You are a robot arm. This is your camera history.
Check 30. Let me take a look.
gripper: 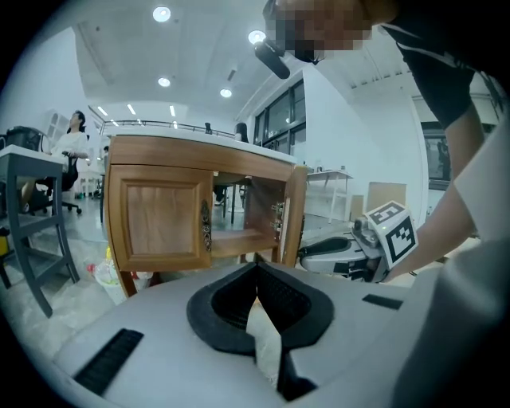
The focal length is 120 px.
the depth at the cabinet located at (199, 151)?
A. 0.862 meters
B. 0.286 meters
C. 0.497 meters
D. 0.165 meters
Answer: B. 0.286 meters
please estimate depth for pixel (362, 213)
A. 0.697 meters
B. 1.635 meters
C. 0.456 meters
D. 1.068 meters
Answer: B. 1.635 meters
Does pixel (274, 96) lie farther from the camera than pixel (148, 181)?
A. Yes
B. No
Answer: A. Yes
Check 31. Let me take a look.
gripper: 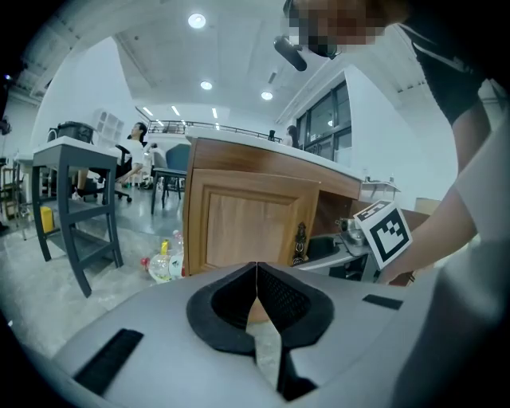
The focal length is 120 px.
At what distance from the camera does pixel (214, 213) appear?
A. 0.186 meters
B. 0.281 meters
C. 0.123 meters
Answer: B. 0.281 meters
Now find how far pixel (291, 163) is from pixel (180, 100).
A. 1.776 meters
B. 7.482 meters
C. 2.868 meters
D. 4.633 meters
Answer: B. 7.482 meters
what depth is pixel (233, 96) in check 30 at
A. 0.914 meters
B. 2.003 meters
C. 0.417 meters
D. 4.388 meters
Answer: D. 4.388 meters
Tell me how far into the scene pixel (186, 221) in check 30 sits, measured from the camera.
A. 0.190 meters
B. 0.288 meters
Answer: B. 0.288 meters
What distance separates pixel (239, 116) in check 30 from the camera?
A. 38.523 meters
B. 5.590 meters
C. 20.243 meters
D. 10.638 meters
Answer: B. 5.590 meters
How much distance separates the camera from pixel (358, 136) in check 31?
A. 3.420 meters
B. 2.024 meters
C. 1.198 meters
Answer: B. 2.024 meters
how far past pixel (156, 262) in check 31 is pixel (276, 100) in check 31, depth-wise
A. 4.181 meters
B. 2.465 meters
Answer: A. 4.181 meters
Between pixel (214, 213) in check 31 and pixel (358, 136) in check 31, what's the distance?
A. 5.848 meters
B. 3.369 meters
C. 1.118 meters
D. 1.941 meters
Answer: B. 3.369 meters
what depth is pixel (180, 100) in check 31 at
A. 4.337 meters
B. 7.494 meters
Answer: A. 4.337 meters
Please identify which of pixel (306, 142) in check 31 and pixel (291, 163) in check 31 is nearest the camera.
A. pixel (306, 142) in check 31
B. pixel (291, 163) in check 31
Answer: B. pixel (291, 163) in check 31
